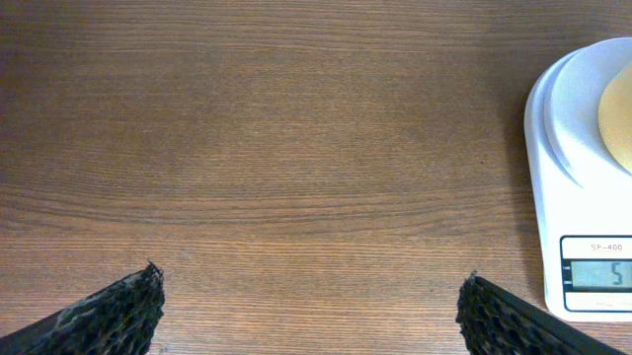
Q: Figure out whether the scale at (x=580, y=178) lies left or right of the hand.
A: right
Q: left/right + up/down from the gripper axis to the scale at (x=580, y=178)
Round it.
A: 20 cm to the right and 3 cm down
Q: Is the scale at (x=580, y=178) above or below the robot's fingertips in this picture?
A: above
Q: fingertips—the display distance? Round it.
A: 25 cm
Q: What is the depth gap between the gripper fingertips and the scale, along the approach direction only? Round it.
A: 14 cm
